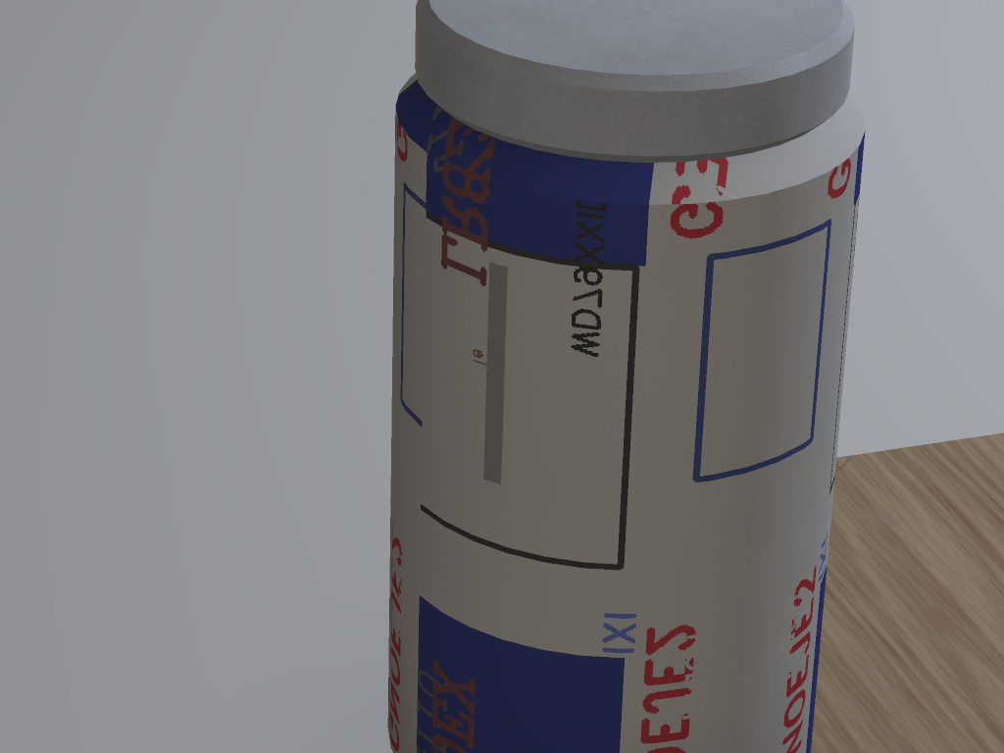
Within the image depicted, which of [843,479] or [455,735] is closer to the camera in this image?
[455,735]

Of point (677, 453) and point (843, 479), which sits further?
point (843, 479)

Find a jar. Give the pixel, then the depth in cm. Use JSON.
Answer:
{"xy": [618, 372], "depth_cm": 49.6}

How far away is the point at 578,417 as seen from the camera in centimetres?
50.1

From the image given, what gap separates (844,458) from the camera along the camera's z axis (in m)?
0.687

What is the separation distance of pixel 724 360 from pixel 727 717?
0.234ft

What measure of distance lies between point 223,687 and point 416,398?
102 mm

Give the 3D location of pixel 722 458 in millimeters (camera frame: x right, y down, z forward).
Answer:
(37, 14, 507)

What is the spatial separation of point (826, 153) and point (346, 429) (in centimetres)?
22.1

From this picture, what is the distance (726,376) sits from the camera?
0.500m

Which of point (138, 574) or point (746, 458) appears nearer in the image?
point (746, 458)

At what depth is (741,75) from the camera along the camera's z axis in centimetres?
48.1

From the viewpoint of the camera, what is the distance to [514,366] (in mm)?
501

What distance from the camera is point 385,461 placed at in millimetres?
682

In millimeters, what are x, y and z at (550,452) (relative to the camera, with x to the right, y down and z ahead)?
(8, 13, 505)

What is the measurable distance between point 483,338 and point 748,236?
0.156 feet

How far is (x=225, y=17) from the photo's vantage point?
0.934 meters

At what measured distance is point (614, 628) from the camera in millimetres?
518
